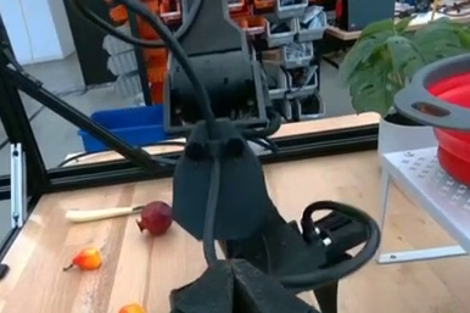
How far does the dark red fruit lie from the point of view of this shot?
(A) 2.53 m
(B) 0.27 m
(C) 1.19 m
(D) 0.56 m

D

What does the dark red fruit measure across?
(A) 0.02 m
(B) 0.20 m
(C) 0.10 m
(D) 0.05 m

D

